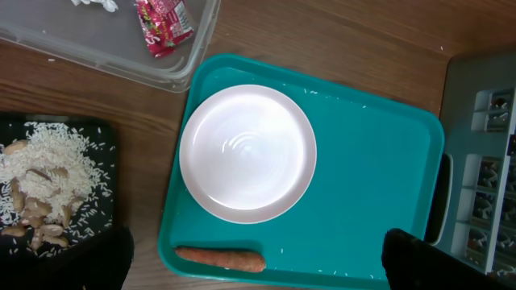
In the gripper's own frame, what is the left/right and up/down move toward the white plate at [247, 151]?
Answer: Left by 15 millimetres / down by 96 millimetres.
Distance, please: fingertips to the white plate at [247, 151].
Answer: ~272 millimetres.
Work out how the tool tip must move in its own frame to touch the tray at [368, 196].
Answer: Right by 176 millimetres / down by 186 millimetres / forward by 272 millimetres.
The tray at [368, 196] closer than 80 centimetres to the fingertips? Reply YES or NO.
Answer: YES.
